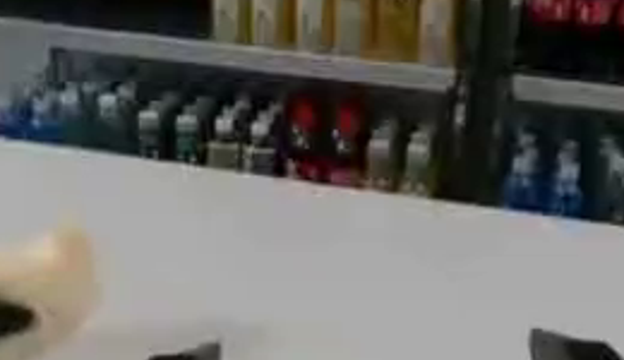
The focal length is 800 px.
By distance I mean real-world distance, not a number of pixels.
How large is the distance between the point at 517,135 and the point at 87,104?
80.2cm

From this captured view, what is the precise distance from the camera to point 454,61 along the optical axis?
1326mm

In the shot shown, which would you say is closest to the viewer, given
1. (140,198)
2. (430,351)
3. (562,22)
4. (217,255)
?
(430,351)

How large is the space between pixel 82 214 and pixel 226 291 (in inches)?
5.82

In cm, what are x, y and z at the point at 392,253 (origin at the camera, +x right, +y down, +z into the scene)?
(5.5, 5.0, 53.7)

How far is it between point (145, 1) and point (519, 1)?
664 mm

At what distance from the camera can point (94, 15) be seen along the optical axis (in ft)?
4.734

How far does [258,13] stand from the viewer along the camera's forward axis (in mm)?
1376

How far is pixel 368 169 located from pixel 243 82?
37.4 centimetres

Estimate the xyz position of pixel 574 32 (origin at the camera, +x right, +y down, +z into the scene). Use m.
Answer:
(0.438, -0.245, 1.300)

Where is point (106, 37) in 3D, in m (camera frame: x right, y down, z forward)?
(-0.355, -0.248, 1.409)

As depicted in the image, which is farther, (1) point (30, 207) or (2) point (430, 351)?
(1) point (30, 207)

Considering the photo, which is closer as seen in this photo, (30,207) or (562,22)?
(30,207)

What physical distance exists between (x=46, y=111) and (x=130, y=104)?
0.153 m

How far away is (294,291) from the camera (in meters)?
0.485

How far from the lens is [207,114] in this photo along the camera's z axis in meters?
1.543

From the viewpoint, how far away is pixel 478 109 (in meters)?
1.249

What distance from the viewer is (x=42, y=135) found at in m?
1.507

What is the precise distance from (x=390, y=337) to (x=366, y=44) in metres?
0.976

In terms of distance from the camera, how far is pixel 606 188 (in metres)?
1.321

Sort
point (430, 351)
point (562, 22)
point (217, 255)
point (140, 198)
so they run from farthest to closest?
point (562, 22)
point (140, 198)
point (217, 255)
point (430, 351)

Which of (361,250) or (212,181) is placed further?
(212,181)

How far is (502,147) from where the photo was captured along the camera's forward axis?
128.0cm
